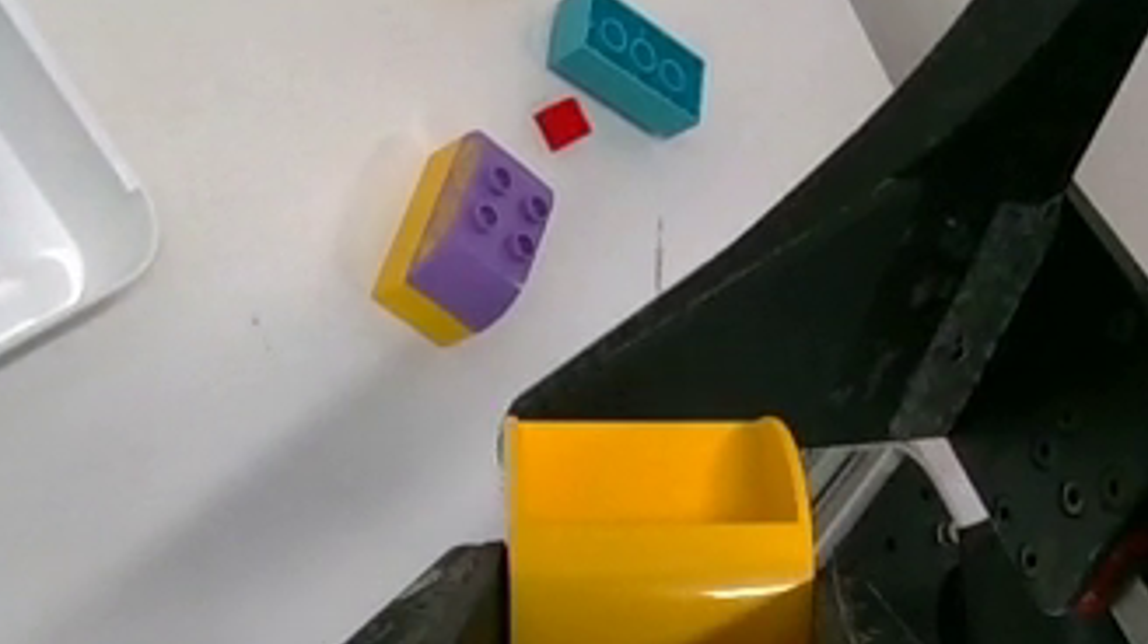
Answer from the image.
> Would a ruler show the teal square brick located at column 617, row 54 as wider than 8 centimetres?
no
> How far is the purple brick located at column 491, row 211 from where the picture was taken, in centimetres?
approximately 44.1 centimetres
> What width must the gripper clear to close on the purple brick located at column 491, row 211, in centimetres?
approximately 3.6 centimetres
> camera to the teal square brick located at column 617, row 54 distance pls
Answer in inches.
approximately 21.0 inches
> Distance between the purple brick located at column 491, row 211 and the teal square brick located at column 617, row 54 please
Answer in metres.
approximately 0.124 metres
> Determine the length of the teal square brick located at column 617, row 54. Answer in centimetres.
approximately 6.8 centimetres
